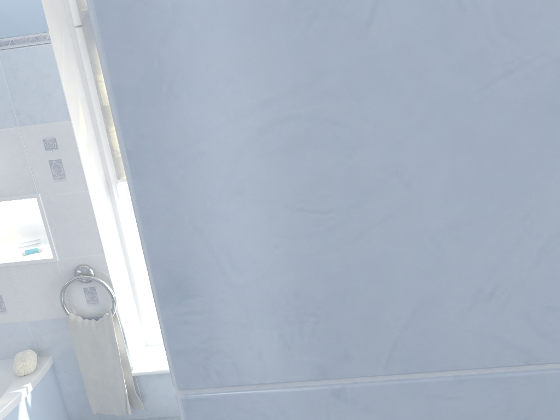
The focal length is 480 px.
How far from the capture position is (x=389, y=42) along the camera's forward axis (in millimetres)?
190

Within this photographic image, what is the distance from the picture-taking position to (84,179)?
2296mm

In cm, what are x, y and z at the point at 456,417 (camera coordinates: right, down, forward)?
(9, 10, 24)

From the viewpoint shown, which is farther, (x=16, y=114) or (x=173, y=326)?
(x=16, y=114)

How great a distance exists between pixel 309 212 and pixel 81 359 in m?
2.66

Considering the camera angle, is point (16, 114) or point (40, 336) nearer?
point (16, 114)

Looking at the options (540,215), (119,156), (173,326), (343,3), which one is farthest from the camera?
(119,156)

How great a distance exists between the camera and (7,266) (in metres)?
2.46

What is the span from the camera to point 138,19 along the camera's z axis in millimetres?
192

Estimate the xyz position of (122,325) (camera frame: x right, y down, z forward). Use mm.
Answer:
(-824, 604, 2534)

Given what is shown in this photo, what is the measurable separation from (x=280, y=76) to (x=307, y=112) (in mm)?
18

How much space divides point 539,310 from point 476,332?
0.10 feet

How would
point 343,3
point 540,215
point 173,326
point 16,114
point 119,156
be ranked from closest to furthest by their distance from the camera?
1. point 343,3
2. point 540,215
3. point 173,326
4. point 16,114
5. point 119,156

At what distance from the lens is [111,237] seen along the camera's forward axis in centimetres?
251

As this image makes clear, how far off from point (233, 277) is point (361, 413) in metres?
0.10

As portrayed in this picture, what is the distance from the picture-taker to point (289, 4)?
0.62 feet

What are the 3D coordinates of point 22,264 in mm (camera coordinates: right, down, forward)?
(-1299, 275, 2448)

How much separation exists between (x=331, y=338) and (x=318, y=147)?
92 mm

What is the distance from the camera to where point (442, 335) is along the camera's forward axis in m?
0.23

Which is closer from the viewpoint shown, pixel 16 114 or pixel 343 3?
pixel 343 3

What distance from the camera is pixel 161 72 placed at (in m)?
0.20

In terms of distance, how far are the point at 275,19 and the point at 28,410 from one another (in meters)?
2.73

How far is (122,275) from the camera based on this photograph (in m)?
2.59
